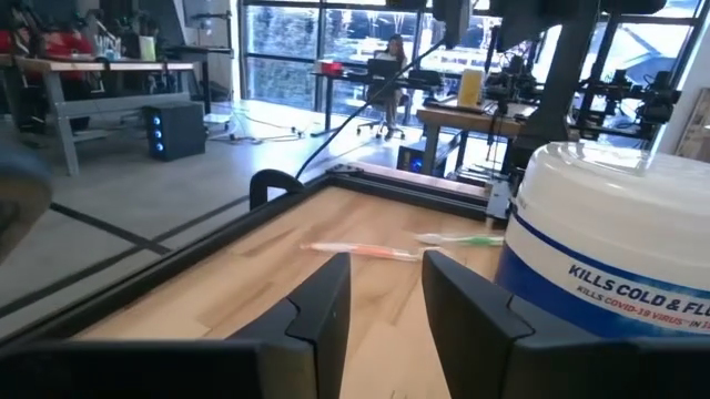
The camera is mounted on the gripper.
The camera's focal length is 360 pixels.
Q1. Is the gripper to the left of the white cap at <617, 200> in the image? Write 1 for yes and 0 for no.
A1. 1

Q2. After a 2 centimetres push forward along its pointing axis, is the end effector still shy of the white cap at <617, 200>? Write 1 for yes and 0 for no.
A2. 1

